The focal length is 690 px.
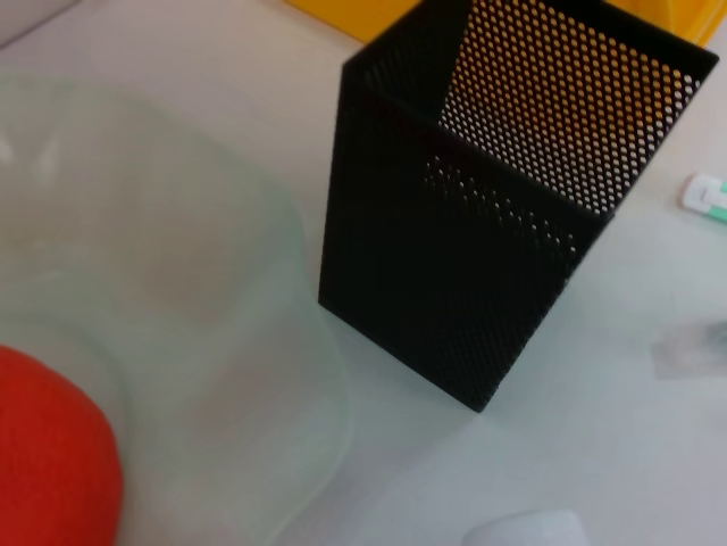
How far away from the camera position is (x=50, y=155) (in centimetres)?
28.7

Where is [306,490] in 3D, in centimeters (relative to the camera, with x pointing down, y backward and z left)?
(6.8, -22.1, 1.6)

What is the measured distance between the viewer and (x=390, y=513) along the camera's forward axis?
21.9 cm

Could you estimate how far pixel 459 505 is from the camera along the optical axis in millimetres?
222

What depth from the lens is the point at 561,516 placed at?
22.1 centimetres

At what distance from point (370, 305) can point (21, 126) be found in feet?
0.565

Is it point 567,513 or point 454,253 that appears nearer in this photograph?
point 454,253

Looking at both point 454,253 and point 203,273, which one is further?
point 203,273

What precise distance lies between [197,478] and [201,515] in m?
0.012

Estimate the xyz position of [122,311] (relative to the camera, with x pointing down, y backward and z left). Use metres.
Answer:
(0.013, -0.252, 0.085)

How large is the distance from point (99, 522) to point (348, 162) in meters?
0.117

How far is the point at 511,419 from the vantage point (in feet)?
0.787

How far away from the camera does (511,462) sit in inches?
9.11

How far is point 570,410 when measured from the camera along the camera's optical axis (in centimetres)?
24.3

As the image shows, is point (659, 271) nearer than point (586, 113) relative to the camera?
No

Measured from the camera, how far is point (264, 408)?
0.770 ft

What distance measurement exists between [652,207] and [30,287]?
0.823 ft

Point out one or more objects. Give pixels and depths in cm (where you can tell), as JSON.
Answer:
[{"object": "orange", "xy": [46, 466]}, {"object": "pen holder", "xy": [500, 217], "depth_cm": 16.8}, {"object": "plate", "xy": [228, 320], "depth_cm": 25.2}]
